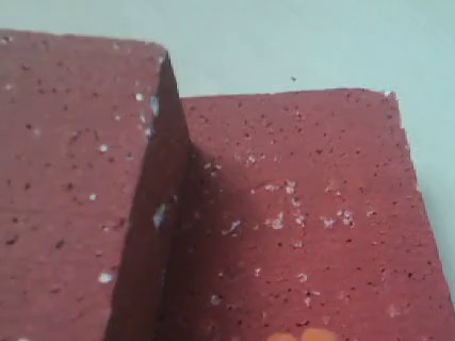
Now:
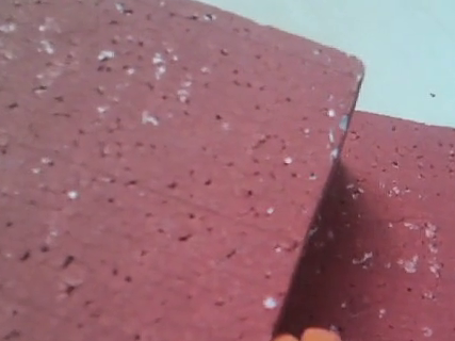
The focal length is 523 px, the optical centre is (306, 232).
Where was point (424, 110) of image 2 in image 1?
[281, 90]
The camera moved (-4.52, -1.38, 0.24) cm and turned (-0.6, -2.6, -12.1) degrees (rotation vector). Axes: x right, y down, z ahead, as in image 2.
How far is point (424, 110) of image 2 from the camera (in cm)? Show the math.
Match in image 1: (281, 90)
Lens distortion: small
Without the rotation = (281, 90) rotated by (0.6, 2.6, 12.1) degrees = (336, 85)
Disparity in x = 336 - 424 = -88 px
Pixels from centre = 336 - 306 = 30 px
Depth = (focal length * move right - pixels from centre * move ahead) / disparity = (523 * (-4.52) - 30 * 0.24) / (-88) = (-2363.96 - 7.2) / (-88) = -2371.16 / (-88) = 26.9 cm
